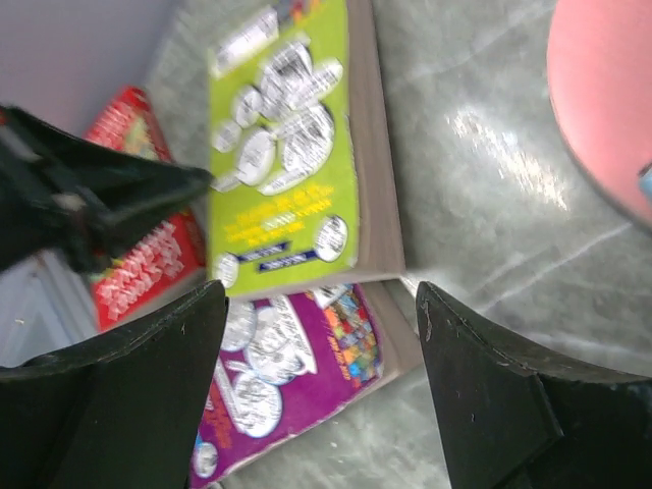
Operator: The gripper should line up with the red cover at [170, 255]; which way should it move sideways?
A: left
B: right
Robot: A
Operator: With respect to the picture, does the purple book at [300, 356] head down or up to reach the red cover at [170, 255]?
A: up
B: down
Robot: A
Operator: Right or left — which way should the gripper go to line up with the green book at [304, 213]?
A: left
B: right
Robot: A
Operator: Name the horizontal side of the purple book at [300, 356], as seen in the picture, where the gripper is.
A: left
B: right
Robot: B
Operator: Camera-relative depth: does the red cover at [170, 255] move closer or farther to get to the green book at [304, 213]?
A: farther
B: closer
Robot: B
